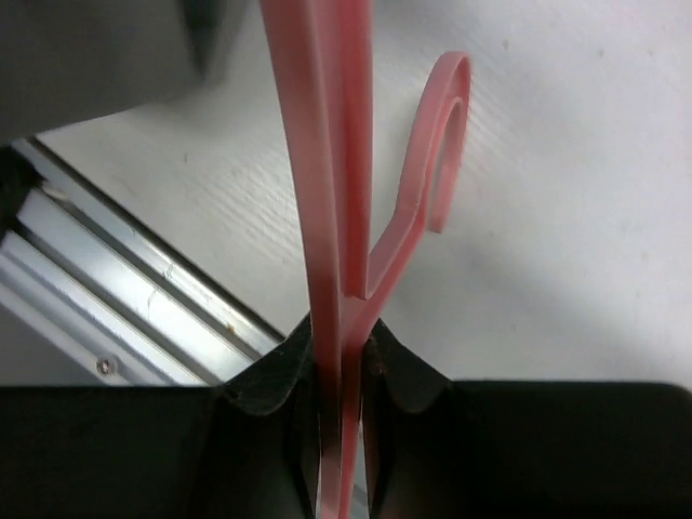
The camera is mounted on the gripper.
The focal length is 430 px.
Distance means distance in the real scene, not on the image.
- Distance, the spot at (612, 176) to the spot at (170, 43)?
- 21.2 cm.
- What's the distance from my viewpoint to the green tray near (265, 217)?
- There isn't a green tray in this view.
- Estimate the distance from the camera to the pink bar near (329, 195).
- 7.5 cm.
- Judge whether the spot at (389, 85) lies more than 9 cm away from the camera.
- Yes.
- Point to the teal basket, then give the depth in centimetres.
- No teal basket in view, so I can't say.
